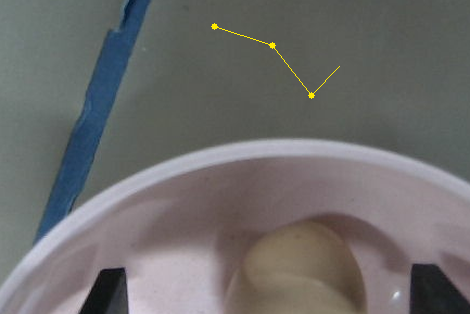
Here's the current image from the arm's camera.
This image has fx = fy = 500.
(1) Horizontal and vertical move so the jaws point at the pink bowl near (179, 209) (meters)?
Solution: To face the pink bowl near (179, 209) head-on, the hand should translate 0.028 metres to the left and 0.022 metres up.
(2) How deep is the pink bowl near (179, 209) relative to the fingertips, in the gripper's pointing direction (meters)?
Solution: For the fingertips to be even with the pink bowl near (179, 209), the arm must advance 0.007 metres.
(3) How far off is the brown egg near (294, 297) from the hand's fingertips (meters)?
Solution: The distance separating the brown egg near (294, 297) from the fingertips is 0.019 metres.
